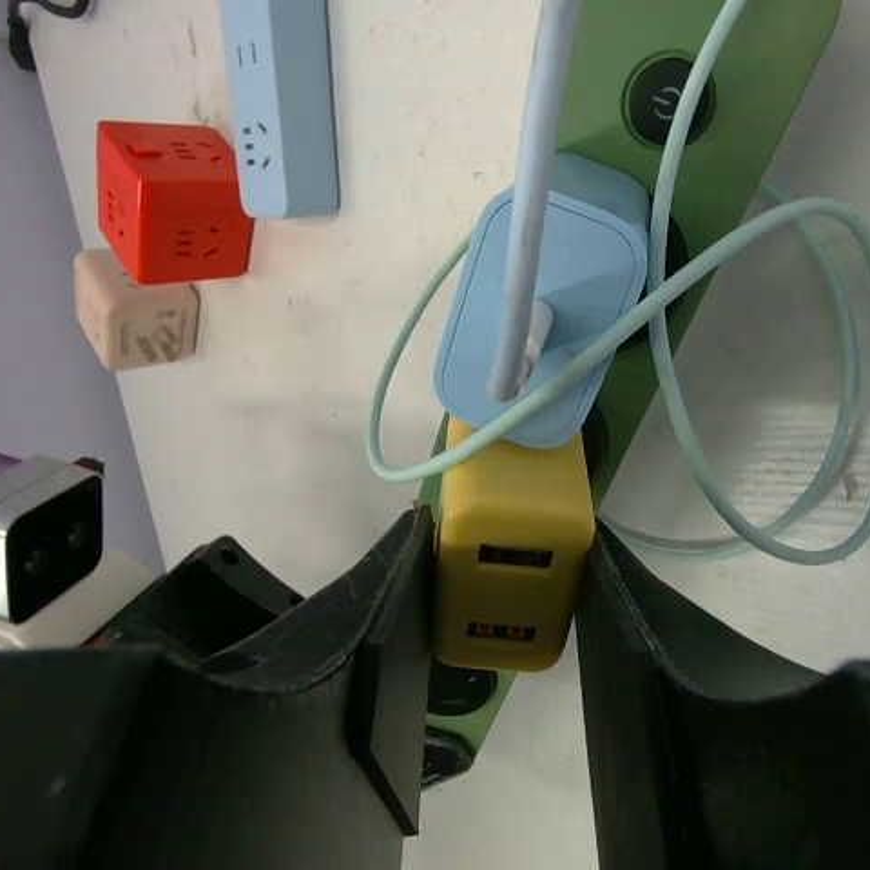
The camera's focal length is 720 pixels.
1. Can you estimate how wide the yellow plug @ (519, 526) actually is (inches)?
1.0 inches
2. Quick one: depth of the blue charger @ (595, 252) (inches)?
4.6 inches
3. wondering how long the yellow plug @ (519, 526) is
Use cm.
4.3 centimetres
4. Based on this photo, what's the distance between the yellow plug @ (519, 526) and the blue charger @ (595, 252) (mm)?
47 millimetres
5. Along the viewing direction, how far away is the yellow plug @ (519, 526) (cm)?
12.1 centimetres
